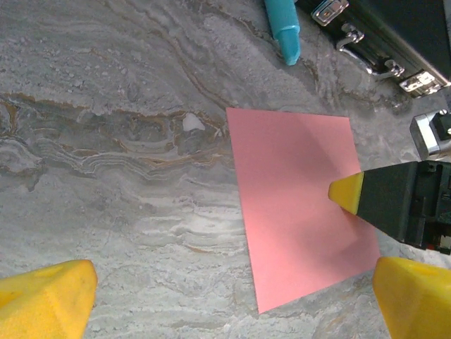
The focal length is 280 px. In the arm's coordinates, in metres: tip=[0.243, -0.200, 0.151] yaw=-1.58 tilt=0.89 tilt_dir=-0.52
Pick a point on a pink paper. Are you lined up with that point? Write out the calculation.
Pink paper: at (307, 244)
Spot straight below the gripper: (139, 263)
Gap right in the image ~ 0.174 m
Gap up in the image ~ 0.017 m
Image right, in the arm's axes = (cos(yaw), sin(yaw)) = (cos(-1.58), sin(-1.58)) = (-0.009, -1.000)
Image up, in the arm's axes = (-sin(yaw), cos(yaw)) = (1.000, -0.009)
Move = gap right * image right + gap up * image up = 0.174 * (-0.009, -1.000) + 0.017 * (1.000, -0.009) = (0.015, -0.174) m
Target = tip + move = (0.243, -0.200) + (0.015, -0.174) = (0.258, -0.374) m
Distance to move = sqrt(0.015**2 + (-0.174)**2) = 0.175 m
Lined up (within 0.02 m)? 0.175 >= 0.02, so no
